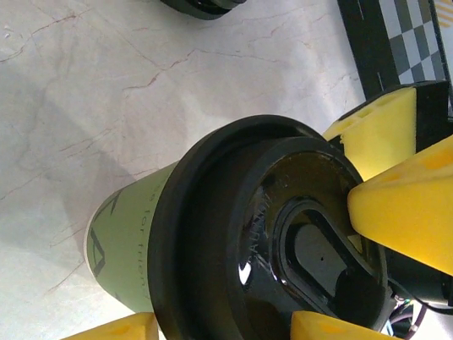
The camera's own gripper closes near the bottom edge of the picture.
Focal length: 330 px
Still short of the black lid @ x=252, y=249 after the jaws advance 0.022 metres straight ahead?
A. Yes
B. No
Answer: B.
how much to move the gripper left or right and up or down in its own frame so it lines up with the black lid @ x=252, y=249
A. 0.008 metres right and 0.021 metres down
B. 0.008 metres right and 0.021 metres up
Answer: B.
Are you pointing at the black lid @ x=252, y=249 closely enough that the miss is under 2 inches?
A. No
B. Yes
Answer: B.
